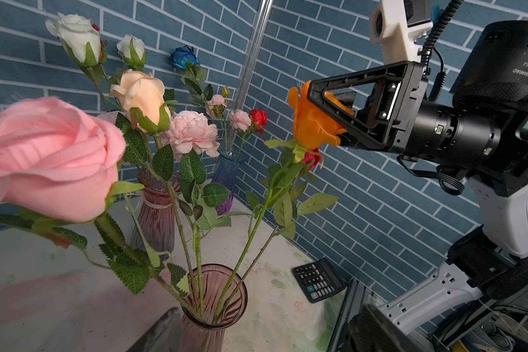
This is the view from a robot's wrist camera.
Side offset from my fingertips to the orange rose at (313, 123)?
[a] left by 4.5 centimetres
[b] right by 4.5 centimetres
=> b
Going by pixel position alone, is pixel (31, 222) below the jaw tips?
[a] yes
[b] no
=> b
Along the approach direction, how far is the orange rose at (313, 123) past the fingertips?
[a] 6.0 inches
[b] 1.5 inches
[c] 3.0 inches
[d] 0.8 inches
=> a
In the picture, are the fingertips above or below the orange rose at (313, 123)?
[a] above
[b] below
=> b
